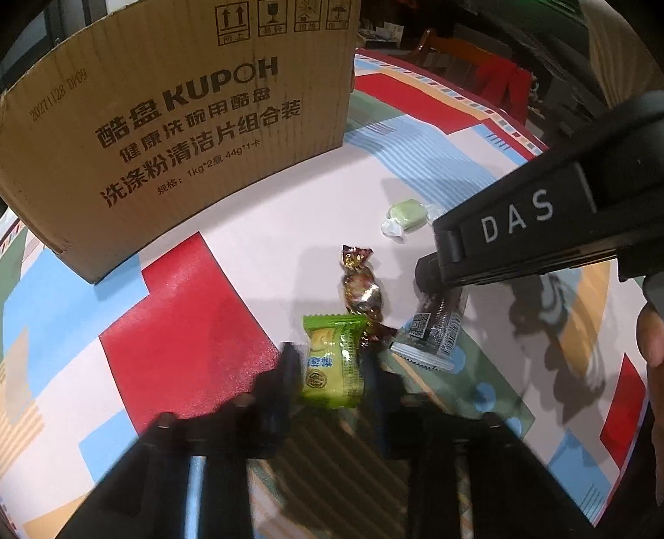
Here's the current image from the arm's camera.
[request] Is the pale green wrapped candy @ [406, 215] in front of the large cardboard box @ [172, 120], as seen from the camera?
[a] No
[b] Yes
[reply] a
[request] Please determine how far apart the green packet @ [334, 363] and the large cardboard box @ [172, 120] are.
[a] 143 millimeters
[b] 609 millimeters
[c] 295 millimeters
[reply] a
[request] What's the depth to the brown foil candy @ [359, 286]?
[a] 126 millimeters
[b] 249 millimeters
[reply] a
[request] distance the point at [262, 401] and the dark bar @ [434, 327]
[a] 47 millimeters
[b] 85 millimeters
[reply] b
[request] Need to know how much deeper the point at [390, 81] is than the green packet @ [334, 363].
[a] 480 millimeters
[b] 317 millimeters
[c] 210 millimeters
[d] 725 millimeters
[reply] c
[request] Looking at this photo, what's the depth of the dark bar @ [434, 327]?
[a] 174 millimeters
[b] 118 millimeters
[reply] b
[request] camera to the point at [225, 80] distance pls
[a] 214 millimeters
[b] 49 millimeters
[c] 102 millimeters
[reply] c
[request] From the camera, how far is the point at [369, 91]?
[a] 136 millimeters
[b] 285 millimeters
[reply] b
